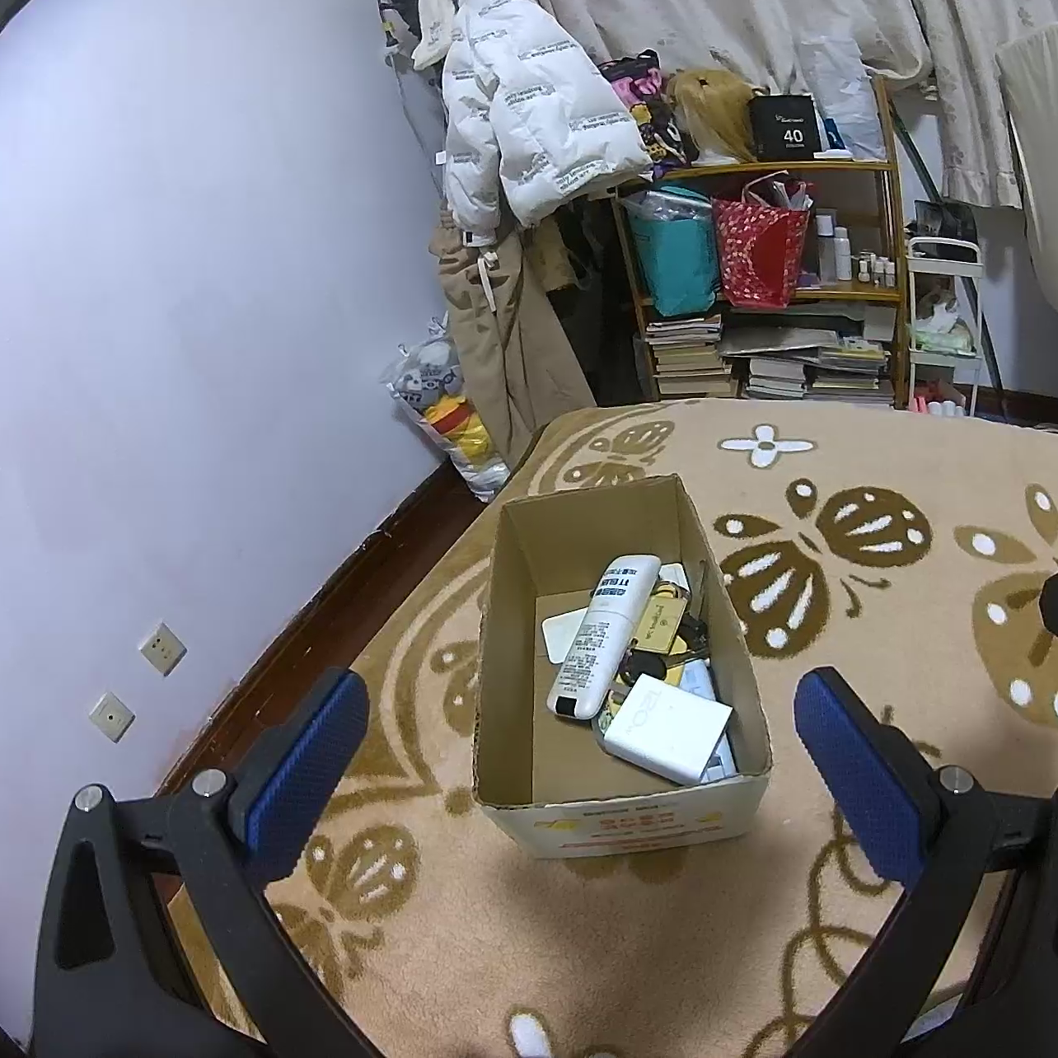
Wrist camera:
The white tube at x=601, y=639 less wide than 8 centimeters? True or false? true
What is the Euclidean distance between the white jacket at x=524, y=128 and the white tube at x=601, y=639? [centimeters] About 88.1 centimeters apart.
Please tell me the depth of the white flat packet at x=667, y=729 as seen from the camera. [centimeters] About 27.1 centimeters.
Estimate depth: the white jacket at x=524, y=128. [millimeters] Around 708 millimeters.
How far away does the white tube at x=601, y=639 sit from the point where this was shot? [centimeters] About 34.1 centimeters.
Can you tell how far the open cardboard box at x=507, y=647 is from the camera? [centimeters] It's about 33.4 centimeters away.
